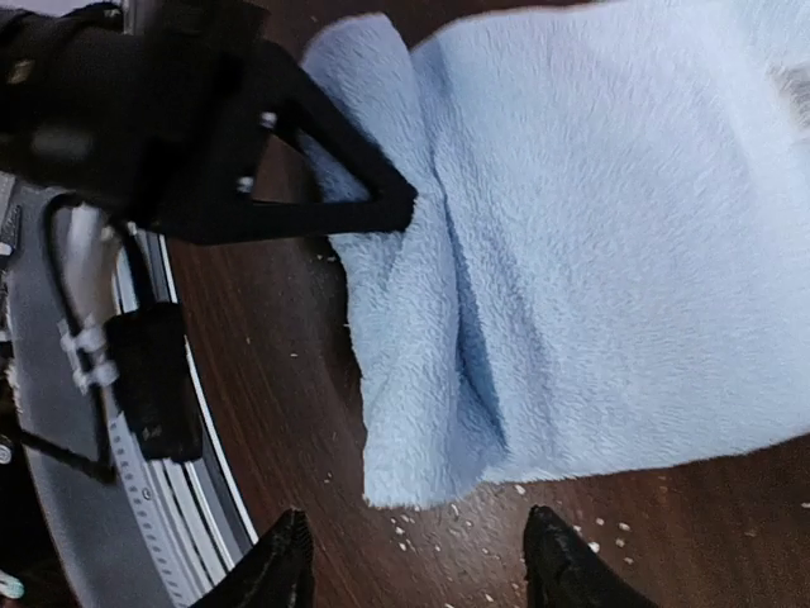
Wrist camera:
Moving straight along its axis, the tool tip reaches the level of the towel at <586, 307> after 67 mm.
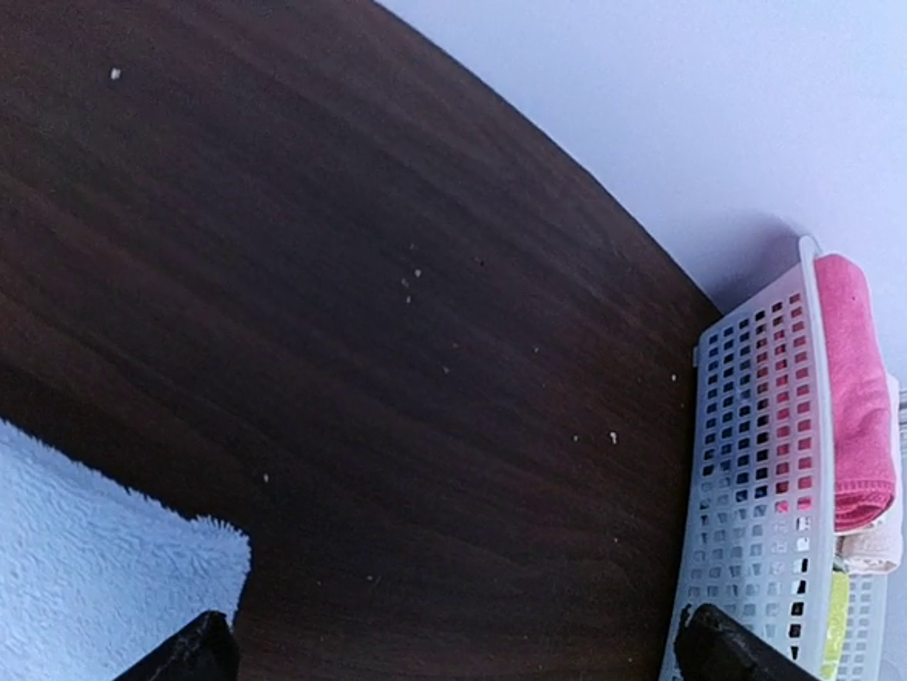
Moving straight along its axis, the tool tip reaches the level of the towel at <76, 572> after 14 mm.
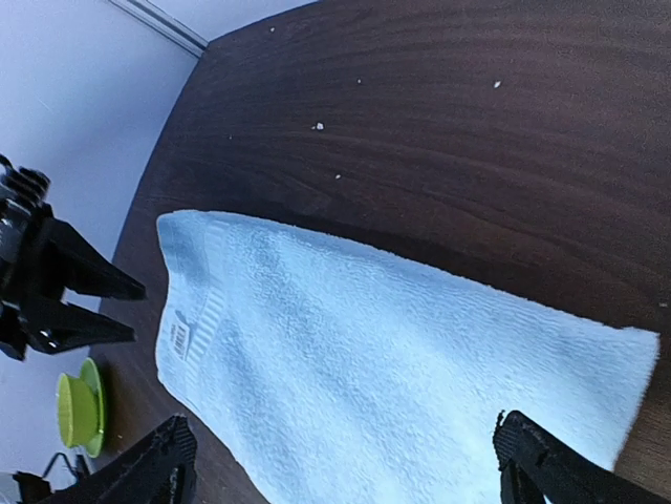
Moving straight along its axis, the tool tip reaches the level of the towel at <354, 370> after 75 mm.
